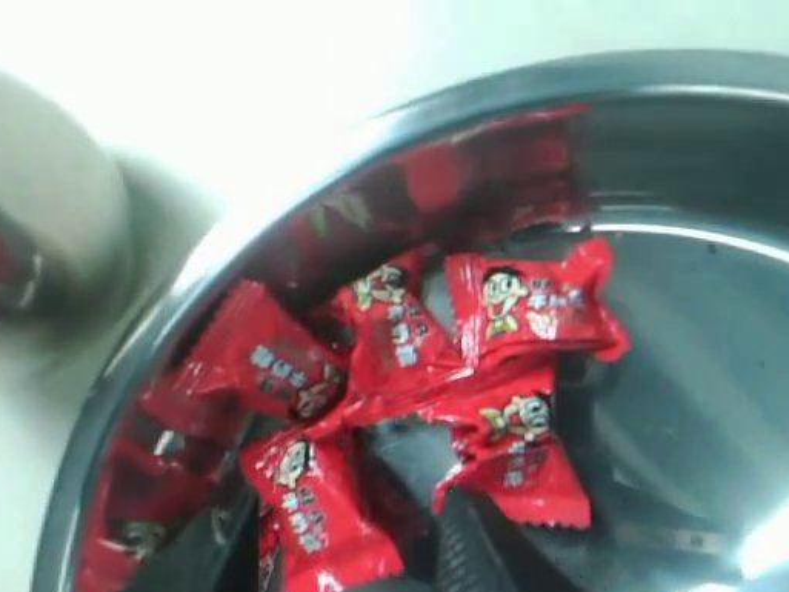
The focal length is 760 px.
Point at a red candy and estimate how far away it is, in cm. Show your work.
Position in the image: (336, 549)
Opposite edges: (293, 427), (346, 588)
Size in the image = sqrt((346 - 293)**2 + (588 - 427)**2) = 169 px
Real size ~ 3.6 cm
Depth = focal length * real size / size in the image = 760 * 3.6 / 169 = 16.2 cm
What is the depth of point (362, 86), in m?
0.180
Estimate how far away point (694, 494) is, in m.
0.158
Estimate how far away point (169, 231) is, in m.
0.189
